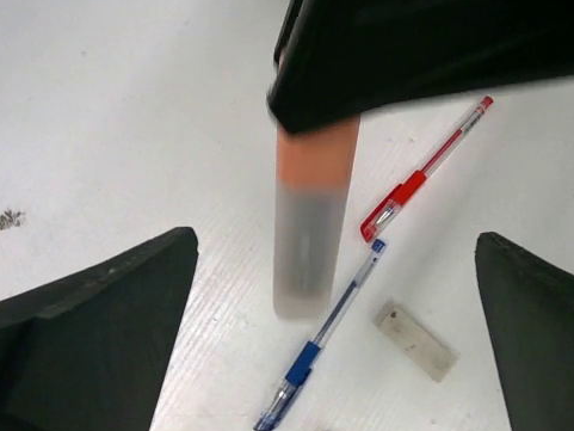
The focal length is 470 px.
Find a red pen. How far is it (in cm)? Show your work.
Location: (396, 199)
Opposite edges: (363, 237), (486, 97)
Apparent size = √((486 − 363)² + (237 − 97)²) = 186 px
True size ≈ 14.7 cm
Distance from the camera = focal length × true size / apparent size = 470 × 14.7 / 186 = 37.1 cm
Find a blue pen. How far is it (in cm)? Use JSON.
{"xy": [301, 369], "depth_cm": 30.8}
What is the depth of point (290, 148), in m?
0.13
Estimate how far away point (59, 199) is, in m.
0.34
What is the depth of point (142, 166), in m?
0.35
